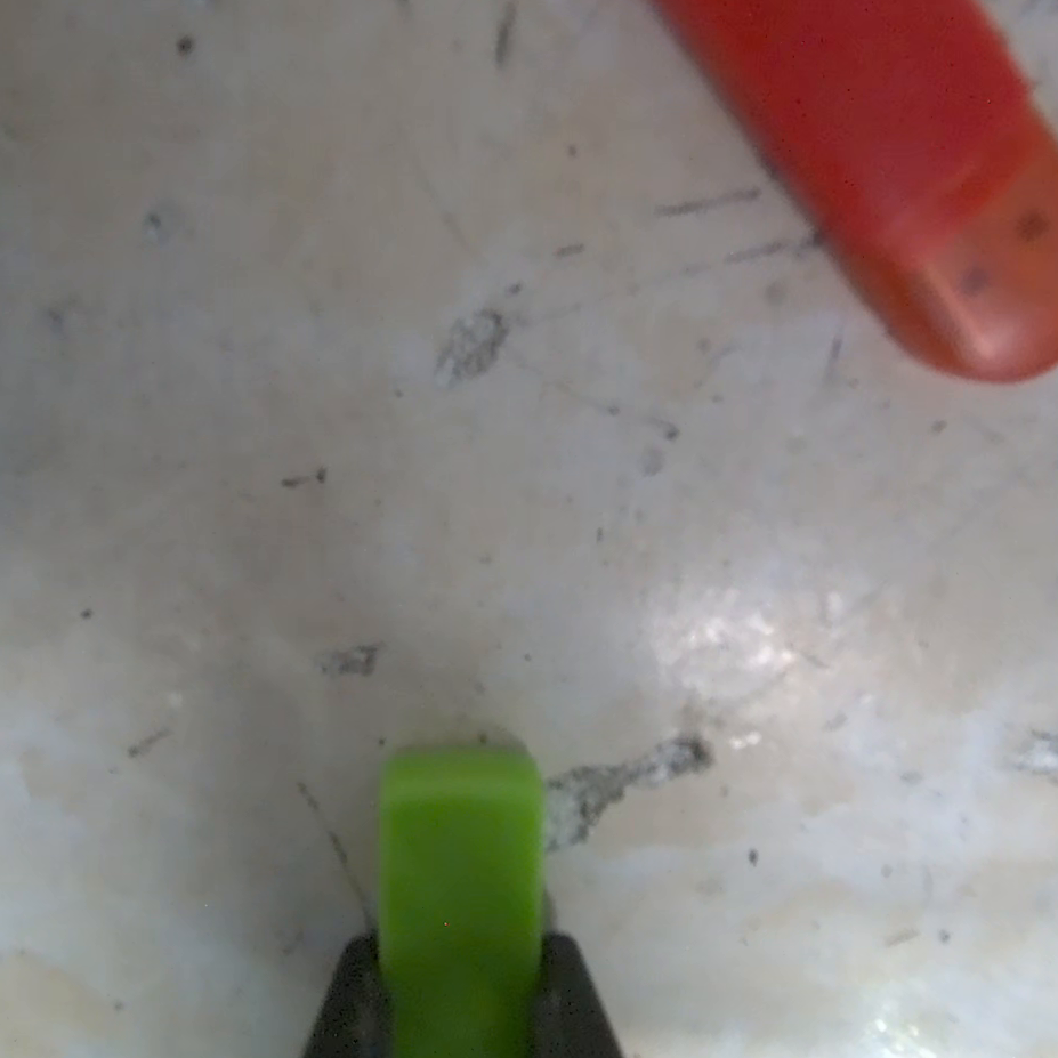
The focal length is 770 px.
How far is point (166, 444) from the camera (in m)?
0.073
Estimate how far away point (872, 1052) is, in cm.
9.6
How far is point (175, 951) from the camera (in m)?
0.090
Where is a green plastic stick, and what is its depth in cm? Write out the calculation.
Position in the image: (457, 799)
Edge pixels: (384, 971), (537, 972)
Span in the image = sqrt((537 - 384)^2 + (972 - 971)^2) = 153 px
Physical span: about 1.6 cm
Depth = focal length * physical span / span in the image = 770 * 1.6 / 153 = 8.1 cm
